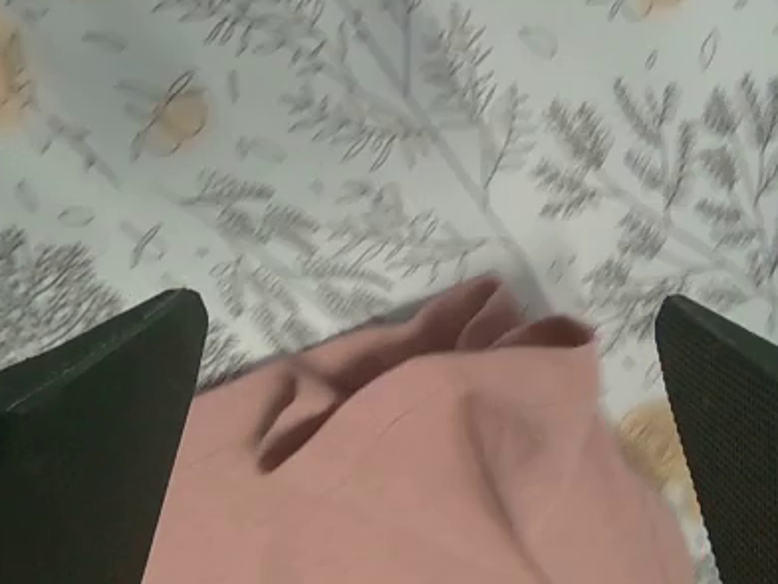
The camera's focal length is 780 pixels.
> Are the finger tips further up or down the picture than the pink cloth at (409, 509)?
up
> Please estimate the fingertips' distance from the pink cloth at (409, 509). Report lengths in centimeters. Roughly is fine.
13 cm
